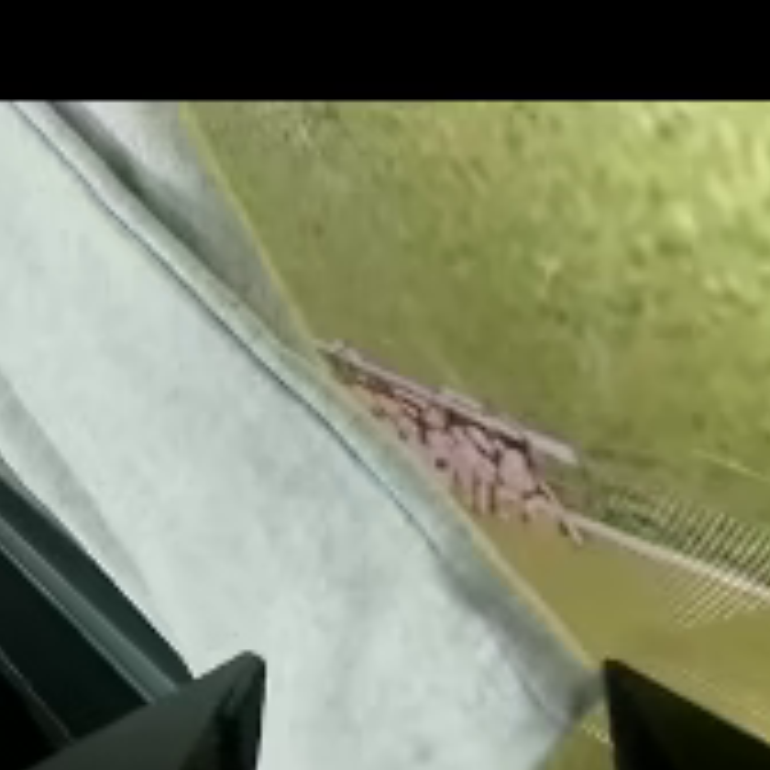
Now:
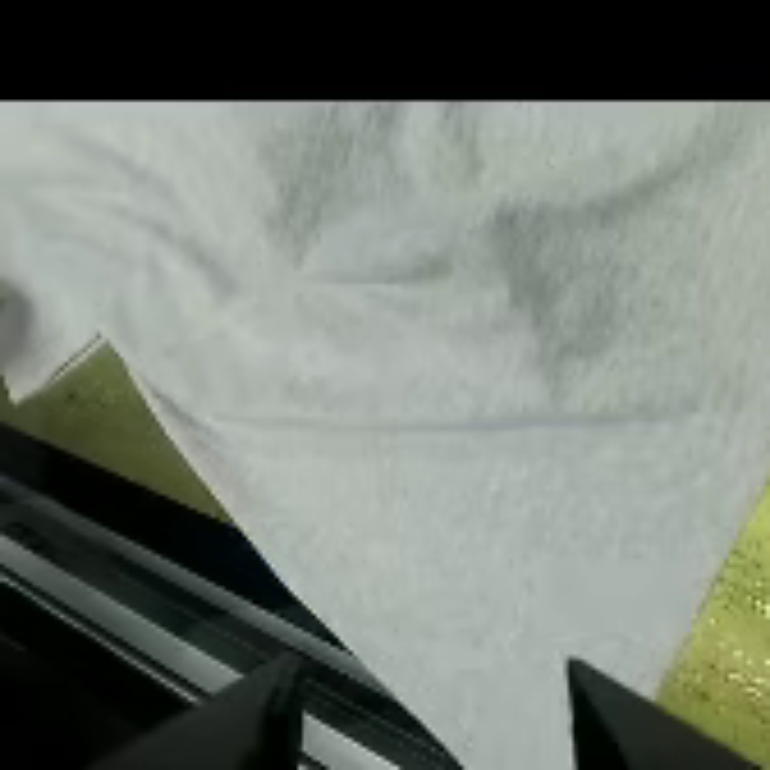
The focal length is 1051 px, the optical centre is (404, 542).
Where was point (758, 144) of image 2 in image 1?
out of view
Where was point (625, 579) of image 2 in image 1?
out of view
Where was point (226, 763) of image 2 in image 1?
on the gripper
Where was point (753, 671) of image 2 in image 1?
out of view
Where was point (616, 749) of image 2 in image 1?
on the gripper
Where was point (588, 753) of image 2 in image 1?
on the gripper
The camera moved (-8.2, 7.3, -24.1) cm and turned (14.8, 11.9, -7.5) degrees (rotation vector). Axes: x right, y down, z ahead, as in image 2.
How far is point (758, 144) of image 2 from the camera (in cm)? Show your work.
Same point in image 1: out of view, so can't triangulate
Depth by eye ≈ 32.5 cm
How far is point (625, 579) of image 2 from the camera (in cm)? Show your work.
Same point in image 1: out of view, so can't triangulate
Depth by eye ≈ 39.5 cm
